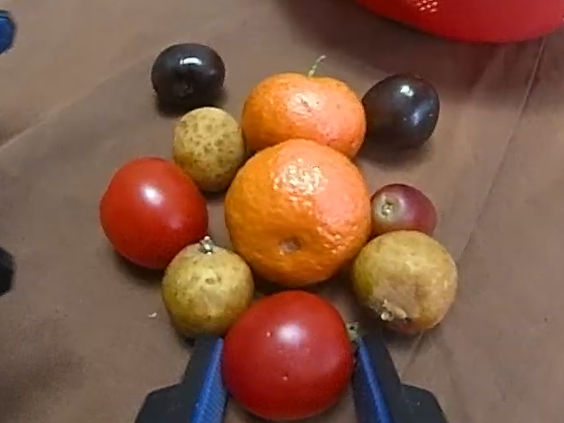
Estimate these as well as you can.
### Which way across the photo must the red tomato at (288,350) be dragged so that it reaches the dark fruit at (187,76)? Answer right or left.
left

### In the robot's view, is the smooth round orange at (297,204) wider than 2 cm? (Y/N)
Y

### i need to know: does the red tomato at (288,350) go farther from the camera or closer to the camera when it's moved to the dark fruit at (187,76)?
farther

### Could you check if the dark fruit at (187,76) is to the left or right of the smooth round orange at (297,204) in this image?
left

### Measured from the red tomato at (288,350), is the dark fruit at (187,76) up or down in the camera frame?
up

